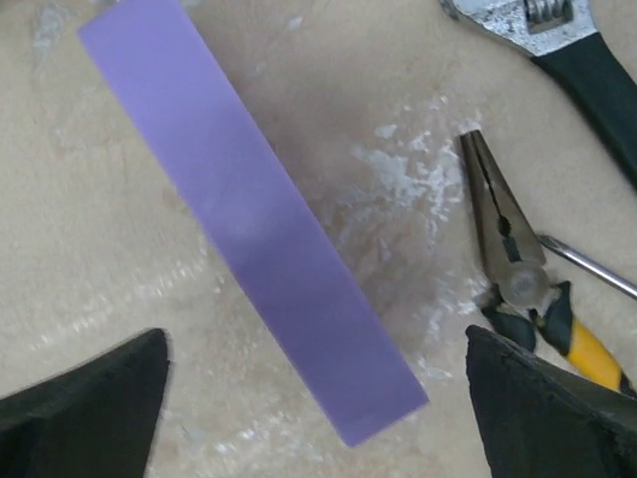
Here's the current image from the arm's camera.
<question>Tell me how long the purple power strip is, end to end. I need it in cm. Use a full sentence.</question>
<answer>Measured end to end, the purple power strip is approximately 15.6 centimetres.</answer>
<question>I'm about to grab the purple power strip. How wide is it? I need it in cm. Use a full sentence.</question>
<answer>The real-world width of the purple power strip is close to 3.1 centimetres.</answer>
